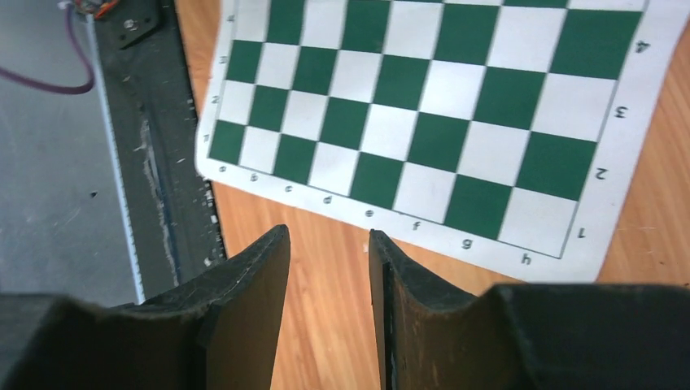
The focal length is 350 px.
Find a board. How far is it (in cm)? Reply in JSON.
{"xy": [437, 121], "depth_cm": 24.5}
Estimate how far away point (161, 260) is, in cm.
35.9
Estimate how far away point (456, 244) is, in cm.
24.1
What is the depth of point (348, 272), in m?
0.276
